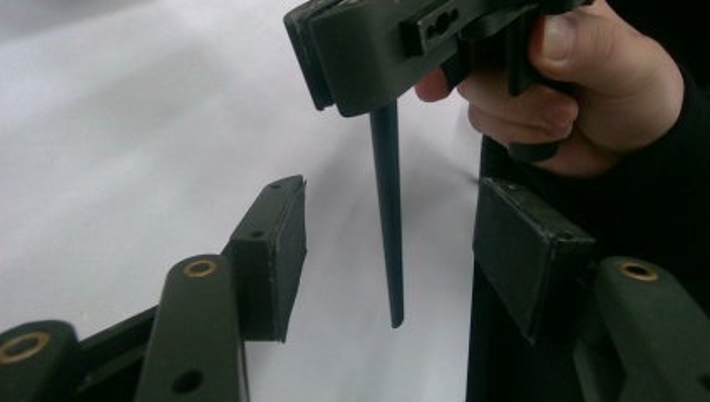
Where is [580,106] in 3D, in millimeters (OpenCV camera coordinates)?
(100, -42, 160)

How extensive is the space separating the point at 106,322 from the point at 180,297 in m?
0.09

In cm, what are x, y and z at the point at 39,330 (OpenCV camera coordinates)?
(-4.8, 2.0, 5.5)

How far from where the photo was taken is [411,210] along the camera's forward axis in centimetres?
26.2

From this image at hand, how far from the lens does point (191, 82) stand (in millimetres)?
205

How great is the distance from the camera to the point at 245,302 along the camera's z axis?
7.4 centimetres

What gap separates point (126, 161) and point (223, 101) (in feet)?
0.23

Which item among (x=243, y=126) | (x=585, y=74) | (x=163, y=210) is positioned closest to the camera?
(x=585, y=74)

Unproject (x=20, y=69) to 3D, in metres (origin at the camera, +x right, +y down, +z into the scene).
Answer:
(-0.143, -0.056, 0.155)

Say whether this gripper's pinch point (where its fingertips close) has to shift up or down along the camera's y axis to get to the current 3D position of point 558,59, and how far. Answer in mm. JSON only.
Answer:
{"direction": "up", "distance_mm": 49}

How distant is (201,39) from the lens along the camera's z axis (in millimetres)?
226

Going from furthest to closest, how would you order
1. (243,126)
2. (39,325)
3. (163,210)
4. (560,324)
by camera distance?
(243,126)
(163,210)
(560,324)
(39,325)

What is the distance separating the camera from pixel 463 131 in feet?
1.23

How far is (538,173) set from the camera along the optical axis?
0.687 feet

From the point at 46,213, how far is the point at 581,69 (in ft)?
0.65

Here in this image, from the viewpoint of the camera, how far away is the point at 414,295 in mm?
221

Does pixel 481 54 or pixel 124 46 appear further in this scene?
pixel 124 46

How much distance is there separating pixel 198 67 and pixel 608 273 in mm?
222

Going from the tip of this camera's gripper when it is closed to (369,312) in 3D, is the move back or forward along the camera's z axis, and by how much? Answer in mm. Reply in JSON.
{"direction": "forward", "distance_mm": 84}

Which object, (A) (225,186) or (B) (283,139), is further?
(B) (283,139)

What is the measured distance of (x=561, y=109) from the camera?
0.482 ft

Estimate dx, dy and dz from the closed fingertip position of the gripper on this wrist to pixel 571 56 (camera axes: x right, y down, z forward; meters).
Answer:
(0.062, -0.050, 0.008)

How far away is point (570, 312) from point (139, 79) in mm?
210

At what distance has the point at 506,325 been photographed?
245 millimetres

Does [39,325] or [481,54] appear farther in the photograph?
[481,54]

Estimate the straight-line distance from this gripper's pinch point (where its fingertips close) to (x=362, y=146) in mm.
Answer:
160

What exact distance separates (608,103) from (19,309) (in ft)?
0.75
